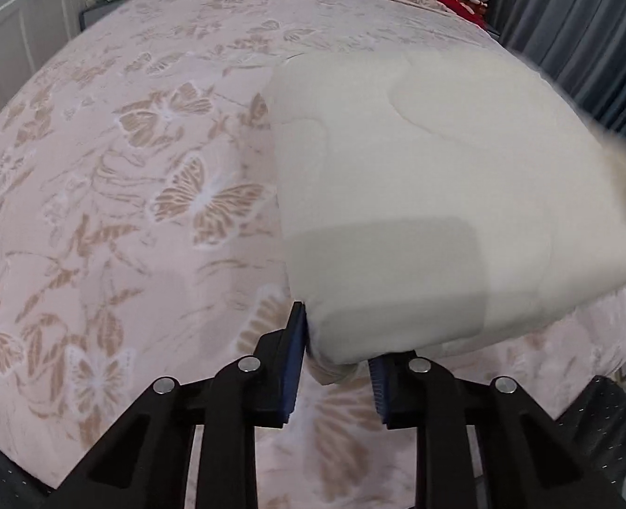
Compared with the point at (203, 96), is the point at (193, 322) closer to the camera? Reply YES or NO.
YES.

I'd like to know the distance between the point at (203, 96) and the point at (233, 205).
About 19.5 centimetres.

Which is farther from the spot the photo was taken from, the point at (206, 217) or the point at (255, 388)?
The point at (206, 217).

From where the camera sits, does the point at (389, 453) lie nearer than the point at (233, 205)? Reply YES or NO.
YES.

Estimate how far from the lens the point at (220, 196) is.
About 23.8 centimetres.

